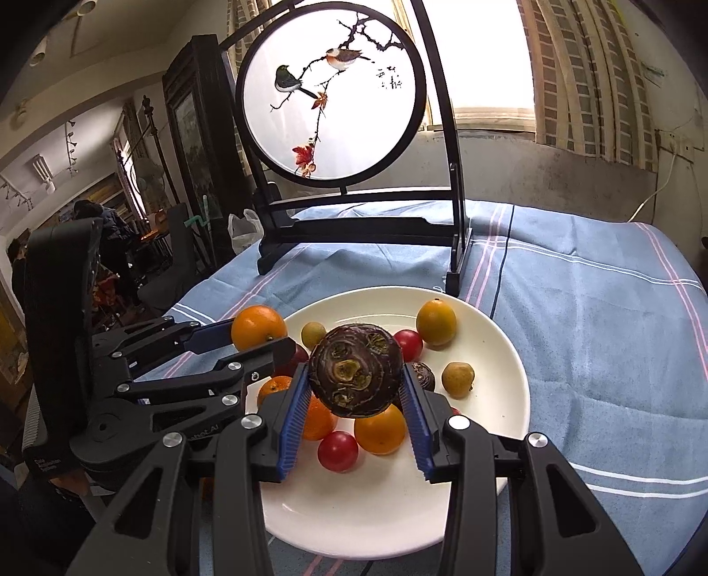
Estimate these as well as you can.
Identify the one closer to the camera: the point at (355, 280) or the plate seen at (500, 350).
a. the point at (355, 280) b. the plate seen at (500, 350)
b

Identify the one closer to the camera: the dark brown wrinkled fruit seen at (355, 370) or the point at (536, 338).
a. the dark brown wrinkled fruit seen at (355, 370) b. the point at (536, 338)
a

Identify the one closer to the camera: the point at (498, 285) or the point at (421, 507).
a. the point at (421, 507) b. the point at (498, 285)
a

